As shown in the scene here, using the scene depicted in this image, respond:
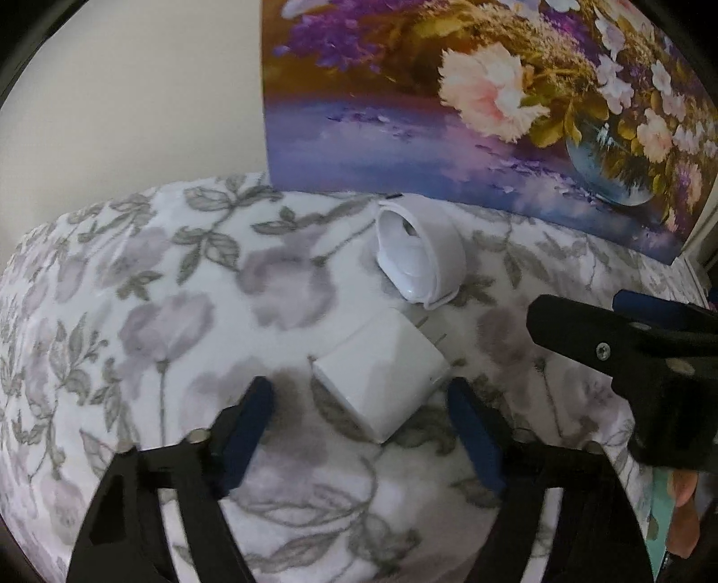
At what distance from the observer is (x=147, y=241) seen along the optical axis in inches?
6.26

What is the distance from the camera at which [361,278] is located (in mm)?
154

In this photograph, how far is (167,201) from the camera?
181 mm

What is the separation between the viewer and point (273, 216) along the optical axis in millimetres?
175

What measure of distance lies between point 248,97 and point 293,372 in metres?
0.197

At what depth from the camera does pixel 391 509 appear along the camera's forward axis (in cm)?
9.6

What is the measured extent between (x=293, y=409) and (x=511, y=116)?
0.227 meters

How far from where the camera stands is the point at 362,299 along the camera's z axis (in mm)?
147

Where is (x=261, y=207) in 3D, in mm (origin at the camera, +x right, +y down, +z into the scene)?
(-69, -72, 179)

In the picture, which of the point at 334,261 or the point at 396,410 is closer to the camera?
the point at 396,410

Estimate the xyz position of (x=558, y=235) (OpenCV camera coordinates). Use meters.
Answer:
(0.180, -0.065, 0.193)

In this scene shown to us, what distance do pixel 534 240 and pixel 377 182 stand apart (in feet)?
0.437

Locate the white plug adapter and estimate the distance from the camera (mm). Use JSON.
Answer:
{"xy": [379, 381], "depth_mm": 101}

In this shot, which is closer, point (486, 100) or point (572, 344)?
point (572, 344)

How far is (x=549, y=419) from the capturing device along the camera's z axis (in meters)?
0.117

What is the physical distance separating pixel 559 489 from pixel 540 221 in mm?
213

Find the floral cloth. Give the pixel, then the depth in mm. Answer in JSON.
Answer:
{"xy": [135, 314], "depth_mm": 131}

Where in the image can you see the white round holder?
(420,254)

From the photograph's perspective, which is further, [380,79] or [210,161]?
[210,161]

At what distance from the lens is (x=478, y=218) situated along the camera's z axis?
18.9cm
